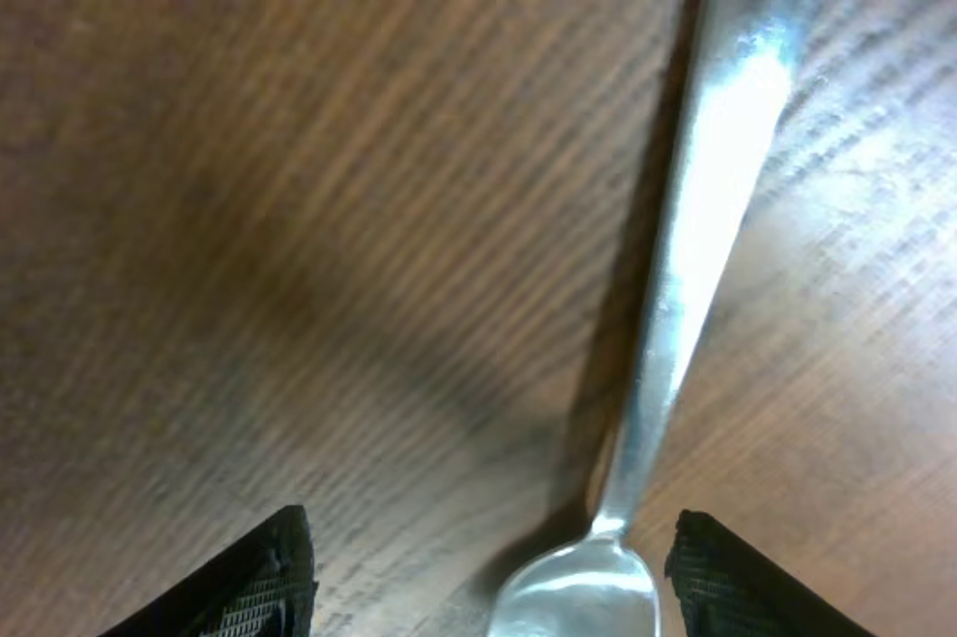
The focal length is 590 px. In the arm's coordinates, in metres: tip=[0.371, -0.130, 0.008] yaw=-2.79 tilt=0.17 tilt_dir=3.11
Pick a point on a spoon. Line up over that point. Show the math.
Spoon: pixel (578, 598)
Going straight down, the gripper lands at: (476, 466)
Offset right in the picture ≈ 0.020 m
Offset up in the picture ≈ -0.030 m
Picture right, in the arm's axes = (cos(yaw), sin(yaw)) = (cos(-2.79), sin(-2.79)) = (-0.939, -0.344)
Picture up, in the arm's axes = (-sin(yaw), cos(yaw)) = (0.344, -0.939)
Move = offset right × picture right + offset up × picture up = 0.020 × (-0.939, -0.344) + (-0.030) × (0.344, -0.939) = (-0.029, 0.021) m
Target = tip + move = (0.371, -0.130) + (-0.029, 0.021) = (0.342, -0.109) m
Distance to move = √((-0.029)² + 0.021²) = 0.036 m
Lined up before moving (within 0.02 m)? 0.036 ≥ 0.02, so no
